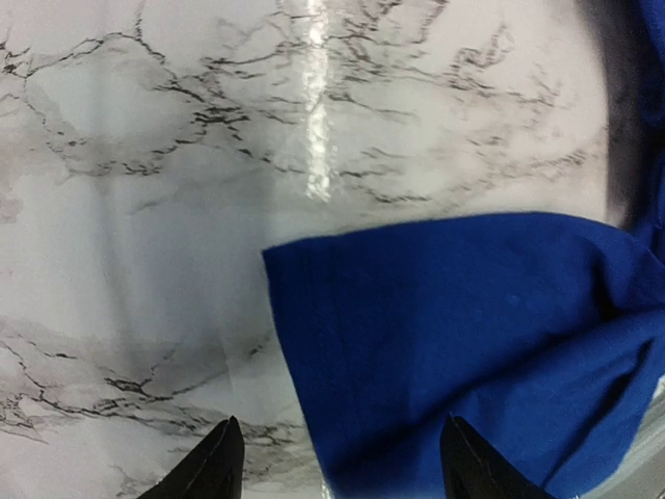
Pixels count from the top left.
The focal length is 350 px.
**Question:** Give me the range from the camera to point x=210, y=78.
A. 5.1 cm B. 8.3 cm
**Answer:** B

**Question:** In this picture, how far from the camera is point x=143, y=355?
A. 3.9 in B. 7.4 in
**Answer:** A

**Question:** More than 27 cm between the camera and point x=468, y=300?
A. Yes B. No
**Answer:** B

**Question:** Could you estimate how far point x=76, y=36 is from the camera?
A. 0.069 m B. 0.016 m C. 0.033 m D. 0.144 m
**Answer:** A

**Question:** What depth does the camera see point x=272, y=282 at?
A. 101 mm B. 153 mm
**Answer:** A

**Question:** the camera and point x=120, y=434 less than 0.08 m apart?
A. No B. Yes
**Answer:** A

